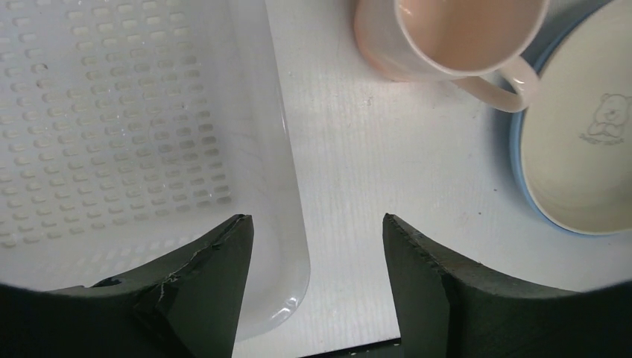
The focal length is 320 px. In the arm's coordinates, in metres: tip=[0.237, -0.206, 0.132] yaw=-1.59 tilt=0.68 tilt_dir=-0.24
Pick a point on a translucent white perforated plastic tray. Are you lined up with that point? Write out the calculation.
Translucent white perforated plastic tray: at (145, 152)
Where the gripper would land if lowered straight down: (304, 214)
Gap right in the picture ≈ -0.105 m
Gap up in the picture ≈ 0.020 m
Picture right, in the arm's axes = (cos(yaw), sin(yaw)) = (cos(-1.59), sin(-1.59)) = (-0.019, -1.000)
Picture up, in the arm's axes = (-sin(yaw), cos(yaw)) = (1.000, -0.019)
Move = gap right * picture right + gap up * picture up = -0.105 * (-0.019, -1.000) + 0.020 * (1.000, -0.019) = (0.022, 0.105) m
Goal = tip + move = (0.237, -0.206) + (0.022, 0.105) = (0.259, -0.101) m
Length of the move = sqrt(0.022^2 + 0.105^2) = 0.107 m
Lined up (within 0.02 m)? 0.107 >= 0.02, so no
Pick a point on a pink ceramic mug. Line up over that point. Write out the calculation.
Pink ceramic mug: at (428, 40)
Where the gripper would land if lowered straight down: (304, 214)
Gap right in the picture ≈ 0.113 m
Gap up in the picture ≈ 0.107 m
Picture right, in the arm's axes = (cos(yaw), sin(yaw)) = (cos(-1.59), sin(-1.59)) = (-0.019, -1.000)
Picture up, in the arm's axes = (-sin(yaw), cos(yaw)) = (1.000, -0.019)
Move = gap right * picture right + gap up * picture up = 0.113 * (-0.019, -1.000) + 0.107 * (1.000, -0.019) = (0.105, -0.115) m
Goal = tip + move = (0.237, -0.206) + (0.105, -0.115) = (0.342, -0.321) m
Length of the move = sqrt(0.105^2 + (-0.115)^2) = 0.156 m
Lined up before the move (within 0.02 m)? 0.156 >= 0.02, so no
